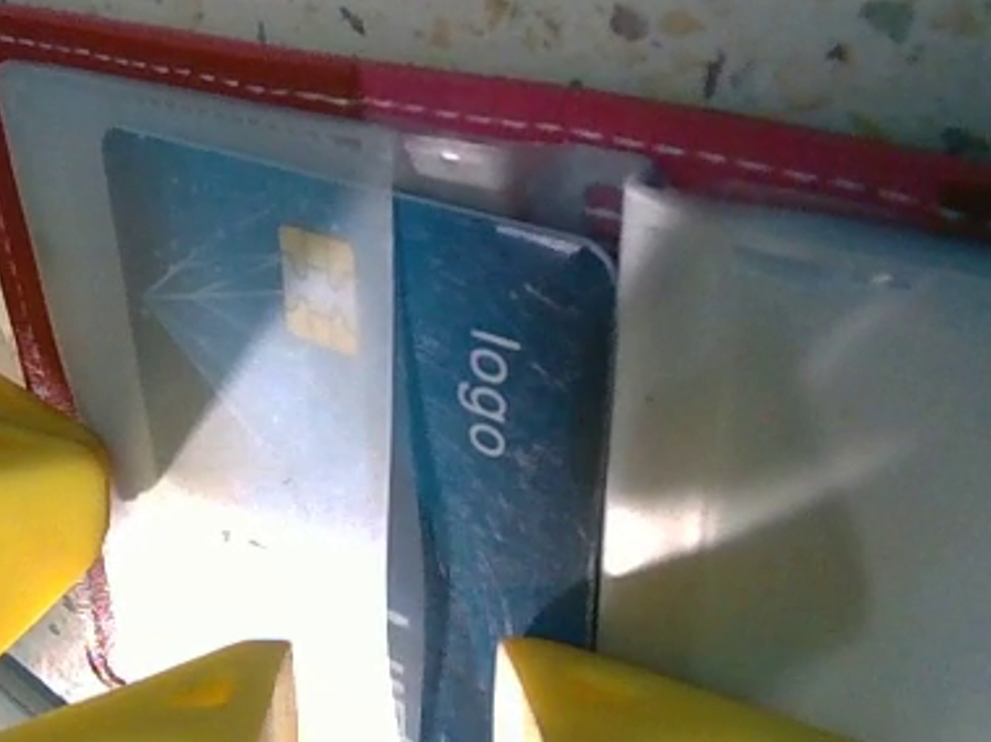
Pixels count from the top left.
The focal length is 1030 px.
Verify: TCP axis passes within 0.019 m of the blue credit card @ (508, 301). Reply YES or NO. NO
